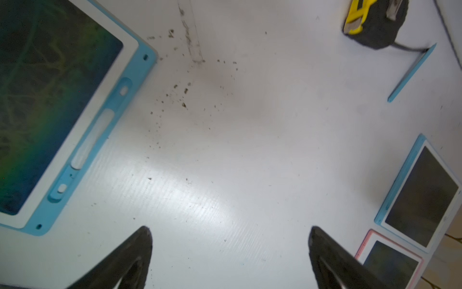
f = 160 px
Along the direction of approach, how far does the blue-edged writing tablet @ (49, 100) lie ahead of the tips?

Approx. 7.1 centimeters.

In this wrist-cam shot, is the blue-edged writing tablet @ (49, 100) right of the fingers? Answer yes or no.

No.

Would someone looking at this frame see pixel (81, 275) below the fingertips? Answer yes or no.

Yes.

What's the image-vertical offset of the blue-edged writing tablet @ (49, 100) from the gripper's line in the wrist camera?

5.8 centimeters up.

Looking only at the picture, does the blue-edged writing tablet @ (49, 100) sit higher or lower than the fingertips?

Higher.

